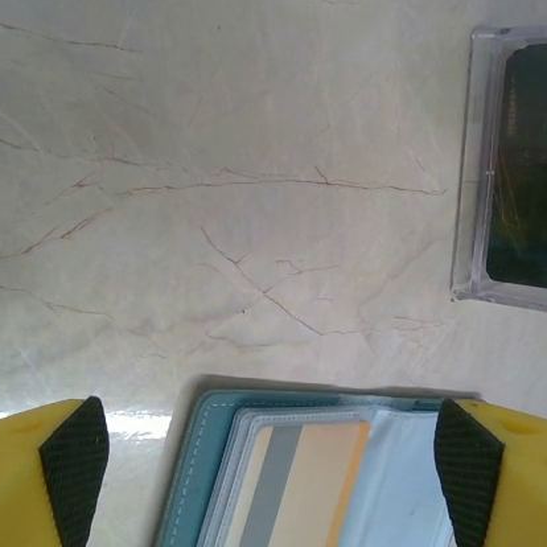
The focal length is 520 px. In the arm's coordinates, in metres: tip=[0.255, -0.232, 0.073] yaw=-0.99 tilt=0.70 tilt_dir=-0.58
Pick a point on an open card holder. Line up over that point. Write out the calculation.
Open card holder: pixel (414, 474)
Where the gripper would land: (140, 334)
Offset right in the picture ≈ 0.107 m
Offset up in the picture ≈ -0.085 m
Picture right, in the arm's axes = (cos(yaw), sin(yaw)) = (cos(-0.99), sin(-0.99)) = (0.549, -0.836)
Picture up, in the arm's axes = (-sin(yaw), cos(yaw)) = (0.836, 0.549)
Move = offset right × picture right + offset up × picture up = 0.107 × (0.549, -0.836) + (-0.085) × (0.836, 0.549) = (-0.012, -0.136) m
New position = tip + move = (0.255, -0.232) + (-0.012, -0.136) = (0.243, -0.368) m
Distance to move = √((-0.012)² + (-0.136)²) = 0.137 m
Lined up before the move (within 0.02 m)? 0.137 ≥ 0.02, so no
